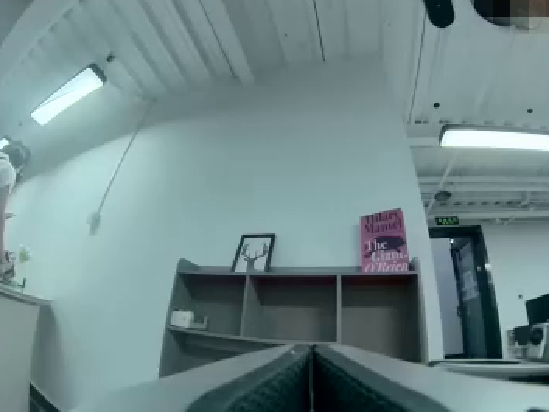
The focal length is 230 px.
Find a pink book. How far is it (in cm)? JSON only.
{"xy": [381, 241], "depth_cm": 79.5}
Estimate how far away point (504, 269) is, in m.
2.725
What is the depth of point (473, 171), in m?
2.341
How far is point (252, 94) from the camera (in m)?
1.511
